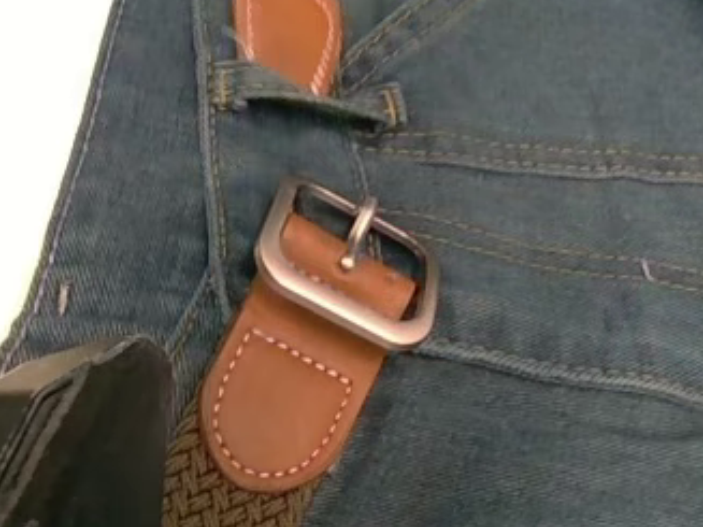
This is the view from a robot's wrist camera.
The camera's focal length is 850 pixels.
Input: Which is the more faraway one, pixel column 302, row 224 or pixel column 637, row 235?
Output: Pixel column 637, row 235.
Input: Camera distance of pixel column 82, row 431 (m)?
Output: ~0.070 m.
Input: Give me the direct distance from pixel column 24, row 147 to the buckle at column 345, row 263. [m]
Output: ~0.092 m.
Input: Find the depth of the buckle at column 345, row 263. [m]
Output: ~0.184 m.
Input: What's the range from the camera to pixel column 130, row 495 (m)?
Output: ~0.081 m.
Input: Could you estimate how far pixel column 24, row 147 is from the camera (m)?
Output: ~0.217 m.
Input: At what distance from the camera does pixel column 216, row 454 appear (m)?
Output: ~0.163 m.
